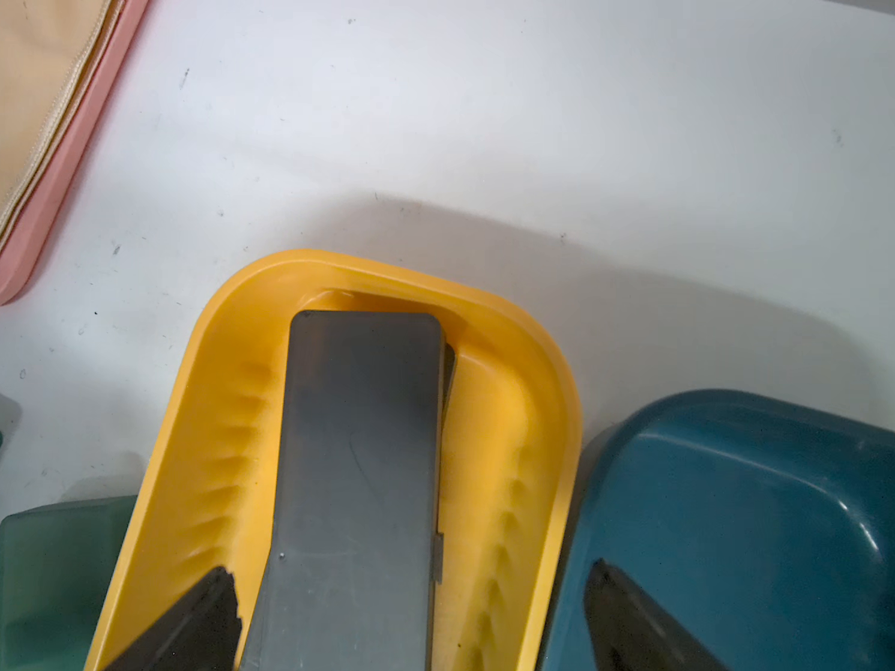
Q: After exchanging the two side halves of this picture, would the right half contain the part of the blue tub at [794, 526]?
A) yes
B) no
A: B)
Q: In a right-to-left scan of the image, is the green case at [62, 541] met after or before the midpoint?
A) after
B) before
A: A)
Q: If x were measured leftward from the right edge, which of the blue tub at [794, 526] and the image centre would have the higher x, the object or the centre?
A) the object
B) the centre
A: B)
